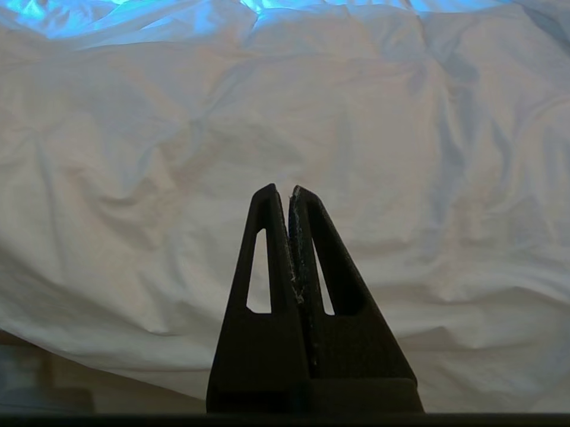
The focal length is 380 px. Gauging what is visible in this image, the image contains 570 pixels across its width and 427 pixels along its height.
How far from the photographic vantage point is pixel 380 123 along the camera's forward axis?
0.43 m

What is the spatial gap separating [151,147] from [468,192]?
1.126 feet

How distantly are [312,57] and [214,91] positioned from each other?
153mm

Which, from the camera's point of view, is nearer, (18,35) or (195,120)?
(195,120)

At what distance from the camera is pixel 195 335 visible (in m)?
0.38

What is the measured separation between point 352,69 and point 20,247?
0.44 m

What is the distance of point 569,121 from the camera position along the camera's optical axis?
45.1 centimetres

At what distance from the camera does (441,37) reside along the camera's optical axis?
60.3cm

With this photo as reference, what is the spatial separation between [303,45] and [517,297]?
17.34 inches

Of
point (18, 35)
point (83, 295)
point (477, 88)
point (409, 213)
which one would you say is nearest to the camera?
point (83, 295)

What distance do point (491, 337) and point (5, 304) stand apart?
1.589 feet

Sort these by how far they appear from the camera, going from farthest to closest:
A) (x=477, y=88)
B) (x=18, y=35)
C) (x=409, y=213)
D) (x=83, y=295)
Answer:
1. (x=18, y=35)
2. (x=477, y=88)
3. (x=409, y=213)
4. (x=83, y=295)

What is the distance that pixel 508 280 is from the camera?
38.3 centimetres

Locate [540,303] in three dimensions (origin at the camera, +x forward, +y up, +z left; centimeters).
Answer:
(37.9, -8.6, -24.3)

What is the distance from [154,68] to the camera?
0.51 metres

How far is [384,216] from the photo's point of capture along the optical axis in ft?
1.30

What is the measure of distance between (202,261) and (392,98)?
289mm

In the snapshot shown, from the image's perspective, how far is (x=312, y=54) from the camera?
54.8cm

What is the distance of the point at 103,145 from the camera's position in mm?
421

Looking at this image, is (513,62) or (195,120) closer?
(195,120)

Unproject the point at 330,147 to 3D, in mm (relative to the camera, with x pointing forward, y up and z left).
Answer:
(418, 71, -48)

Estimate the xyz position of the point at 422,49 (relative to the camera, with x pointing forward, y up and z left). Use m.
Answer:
(0.582, 0.244, -0.203)

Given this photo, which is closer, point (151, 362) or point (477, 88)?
point (151, 362)
